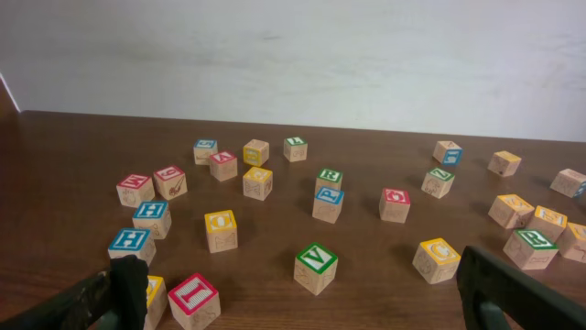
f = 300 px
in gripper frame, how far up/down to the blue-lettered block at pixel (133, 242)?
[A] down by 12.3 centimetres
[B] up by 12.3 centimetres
[A]
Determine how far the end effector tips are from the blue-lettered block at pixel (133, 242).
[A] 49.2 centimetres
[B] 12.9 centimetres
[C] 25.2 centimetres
[C]
